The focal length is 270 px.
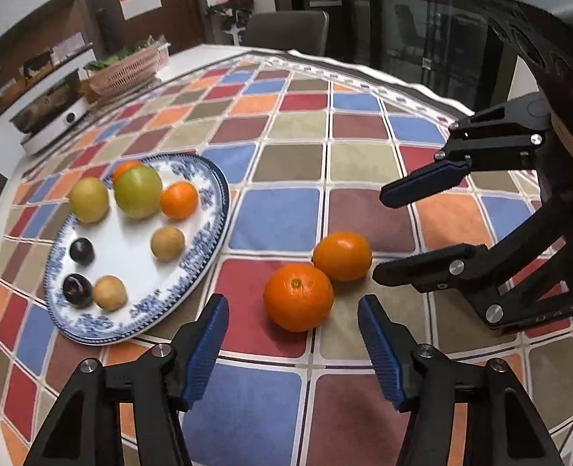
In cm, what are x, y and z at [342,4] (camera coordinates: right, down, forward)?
(32.0, -135.6, 112.1)

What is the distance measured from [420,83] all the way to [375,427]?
145.6 centimetres

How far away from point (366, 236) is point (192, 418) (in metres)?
0.172

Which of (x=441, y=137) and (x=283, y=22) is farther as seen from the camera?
(x=283, y=22)

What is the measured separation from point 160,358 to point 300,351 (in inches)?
3.67

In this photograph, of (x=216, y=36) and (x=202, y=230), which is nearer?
(x=202, y=230)

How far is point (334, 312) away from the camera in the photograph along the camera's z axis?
0.158m

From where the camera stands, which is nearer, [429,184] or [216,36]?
[429,184]

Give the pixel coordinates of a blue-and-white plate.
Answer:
(210, 241)

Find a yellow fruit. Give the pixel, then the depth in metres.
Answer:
[89,199], 0.212 metres

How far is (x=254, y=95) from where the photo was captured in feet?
1.265

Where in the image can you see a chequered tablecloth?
(279, 215)

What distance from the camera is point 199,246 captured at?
18.9 centimetres

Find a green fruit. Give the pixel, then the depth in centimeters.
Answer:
(138, 192), 20.2 centimeters

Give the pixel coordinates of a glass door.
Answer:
(426, 11)

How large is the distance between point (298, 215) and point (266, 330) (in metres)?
0.095

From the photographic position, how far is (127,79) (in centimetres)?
50.8

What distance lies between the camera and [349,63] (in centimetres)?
140.9

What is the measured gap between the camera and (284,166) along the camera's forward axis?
25.4cm

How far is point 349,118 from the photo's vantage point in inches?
12.01

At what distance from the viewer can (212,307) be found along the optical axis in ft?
0.349

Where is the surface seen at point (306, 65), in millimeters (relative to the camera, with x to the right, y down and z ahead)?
(39, -350, 477)
